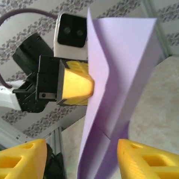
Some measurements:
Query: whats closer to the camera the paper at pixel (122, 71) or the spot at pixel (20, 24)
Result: the paper at pixel (122, 71)
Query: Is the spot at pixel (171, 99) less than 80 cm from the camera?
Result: yes
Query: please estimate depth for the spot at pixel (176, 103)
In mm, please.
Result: 512 mm
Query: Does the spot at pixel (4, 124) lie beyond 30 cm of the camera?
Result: yes
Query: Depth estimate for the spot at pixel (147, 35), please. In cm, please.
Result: 10.3 cm
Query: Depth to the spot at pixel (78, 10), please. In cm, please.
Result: 68.4 cm
